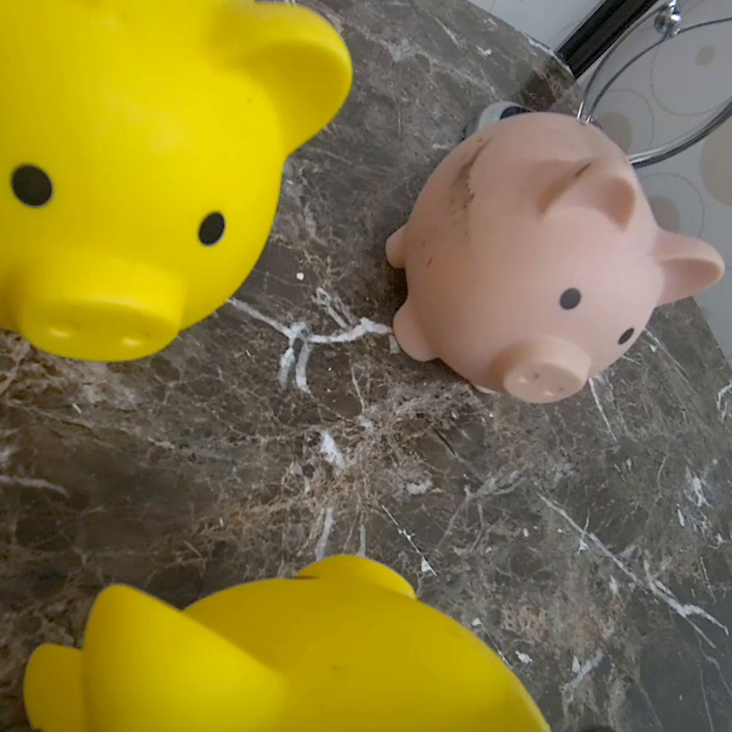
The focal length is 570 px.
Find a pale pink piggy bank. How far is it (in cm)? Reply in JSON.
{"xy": [534, 250], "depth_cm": 21.1}
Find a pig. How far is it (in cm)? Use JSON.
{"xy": [83, 98], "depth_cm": 10.3}
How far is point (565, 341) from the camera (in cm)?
22.3
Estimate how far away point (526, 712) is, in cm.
9.1
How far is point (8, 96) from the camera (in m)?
0.100
